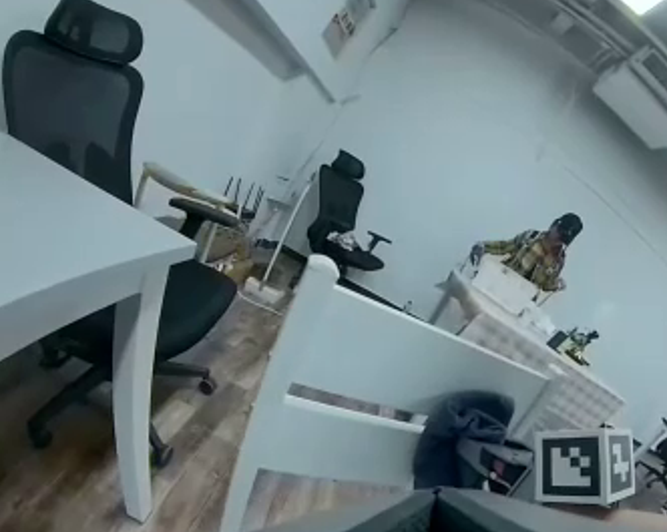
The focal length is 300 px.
A straight line from the surface at (300,482) to the cloth at (469,442) would be 85.7 centimeters long.
A straight line from the surface at (583,241) to the surface at (521,456) would be 305.5 centimeters long.
A straight line from the surface at (157,414) to the surface at (344,243) would be 177.7 centimeters long.
A straight line from the surface at (292,436) to the surface at (617,93) would be 321.3 centimeters long.
The surface at (617,93) lies at roughly 176.9 centimeters from the camera.
Looking at the surface at (300,482) and the cloth at (469,442), what sits nearer the lens is the cloth at (469,442).
From the lens, the surface at (157,414) is about 96.0 centimeters away.
For the surface at (344,243) versus the surface at (521,456), closer to the camera is the surface at (521,456).
